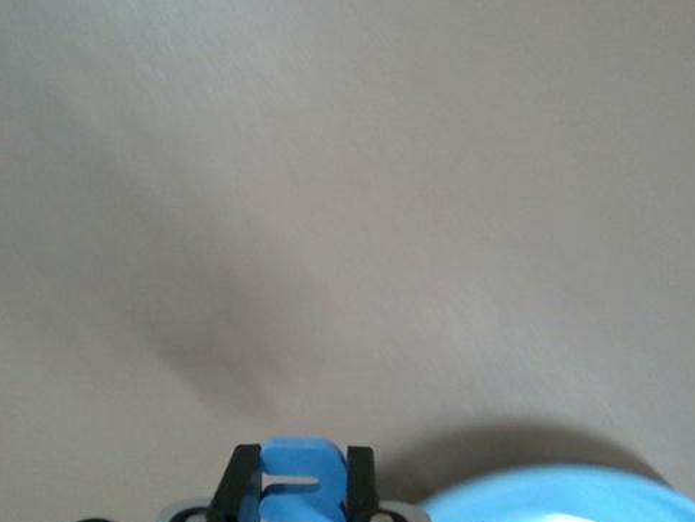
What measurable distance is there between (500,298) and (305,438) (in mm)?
112

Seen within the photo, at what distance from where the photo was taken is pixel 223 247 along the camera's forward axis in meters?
0.218

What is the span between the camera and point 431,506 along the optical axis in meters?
0.214

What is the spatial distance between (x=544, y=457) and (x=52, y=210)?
0.724 feet

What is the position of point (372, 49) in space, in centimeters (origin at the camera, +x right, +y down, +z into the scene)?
(0.9, -8.1, 21.7)

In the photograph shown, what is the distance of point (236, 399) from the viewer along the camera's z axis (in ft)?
0.726

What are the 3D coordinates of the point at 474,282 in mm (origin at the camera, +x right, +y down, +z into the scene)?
(51, 9, 225)

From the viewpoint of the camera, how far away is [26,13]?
8.18 inches

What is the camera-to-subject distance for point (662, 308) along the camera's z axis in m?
0.231

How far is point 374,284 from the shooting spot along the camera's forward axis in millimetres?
223

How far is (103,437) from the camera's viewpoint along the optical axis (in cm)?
21.8

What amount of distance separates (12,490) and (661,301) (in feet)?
0.902

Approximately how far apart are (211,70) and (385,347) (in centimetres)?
12.6

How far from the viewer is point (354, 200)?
220 mm

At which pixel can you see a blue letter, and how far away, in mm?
[302, 511], 143 mm
